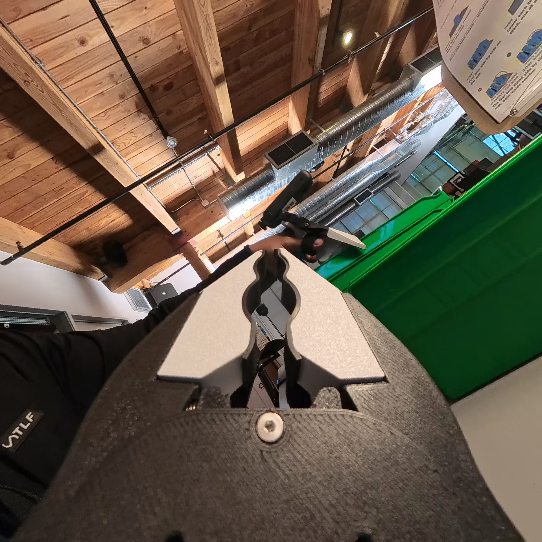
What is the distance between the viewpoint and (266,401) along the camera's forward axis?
3214 millimetres

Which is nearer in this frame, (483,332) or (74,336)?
(483,332)

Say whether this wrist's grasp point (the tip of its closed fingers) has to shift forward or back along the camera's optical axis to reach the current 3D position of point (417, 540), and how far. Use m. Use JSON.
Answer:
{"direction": "back", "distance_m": 0.116}

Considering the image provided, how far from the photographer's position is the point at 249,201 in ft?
10.433

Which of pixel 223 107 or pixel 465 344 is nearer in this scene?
pixel 465 344

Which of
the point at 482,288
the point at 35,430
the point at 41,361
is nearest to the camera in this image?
the point at 482,288

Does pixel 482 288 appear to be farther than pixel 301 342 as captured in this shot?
Yes

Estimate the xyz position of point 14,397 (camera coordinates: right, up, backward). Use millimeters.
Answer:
(-277, -137, -245)

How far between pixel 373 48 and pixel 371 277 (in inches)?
175.81

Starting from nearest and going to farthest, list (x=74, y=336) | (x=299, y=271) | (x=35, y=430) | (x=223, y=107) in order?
(x=299, y=271) < (x=35, y=430) < (x=74, y=336) < (x=223, y=107)

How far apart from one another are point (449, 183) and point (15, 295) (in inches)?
228.24

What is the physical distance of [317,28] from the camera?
2306 mm

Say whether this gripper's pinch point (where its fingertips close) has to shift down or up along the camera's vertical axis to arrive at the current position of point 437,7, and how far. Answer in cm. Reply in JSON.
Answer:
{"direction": "up", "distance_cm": 62.9}

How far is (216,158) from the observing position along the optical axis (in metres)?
3.327

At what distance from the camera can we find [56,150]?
207.9 centimetres

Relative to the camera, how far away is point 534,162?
13.5 centimetres

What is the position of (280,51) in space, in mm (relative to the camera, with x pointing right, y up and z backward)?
(109, 2540, -2632)

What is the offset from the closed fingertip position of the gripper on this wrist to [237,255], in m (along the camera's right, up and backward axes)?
(-0.065, 0.017, -0.297)

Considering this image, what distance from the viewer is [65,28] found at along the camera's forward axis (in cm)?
157.2

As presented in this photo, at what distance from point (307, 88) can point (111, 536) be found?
147.26 inches

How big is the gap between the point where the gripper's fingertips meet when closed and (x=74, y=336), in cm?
39.3

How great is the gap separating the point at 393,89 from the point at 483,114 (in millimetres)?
4006

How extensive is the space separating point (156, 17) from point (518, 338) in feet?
9.360

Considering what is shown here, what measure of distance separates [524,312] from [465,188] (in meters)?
4.463

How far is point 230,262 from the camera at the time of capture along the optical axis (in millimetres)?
449

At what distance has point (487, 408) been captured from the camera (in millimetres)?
134

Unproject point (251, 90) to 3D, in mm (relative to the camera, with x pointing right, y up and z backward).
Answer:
(-234, 2213, -2793)
